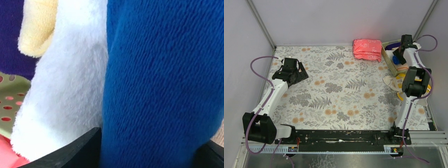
Could you tell me how far to the left or right the cream-white towel @ (67, 85) is from the fingers?
(a) left by 5.0 cm
(b) right by 5.0 cm
(a)
Which one's closer to my fingers, the pale yellow cloth @ (40, 16) or the dark purple cloth @ (0, 25)?
(a) the dark purple cloth
(b) the pale yellow cloth
(b)
What distance lies between the royal blue towel @ (165, 85) and the tips of the gripper?
(a) 2.2 cm
(b) 1.3 cm
(c) 3.7 cm
(d) 6.5 cm
(d)
Quick check: fingertips to the cream-white towel @ (67, 85), along the approach axis, how far in centimeters?
1.8 cm.
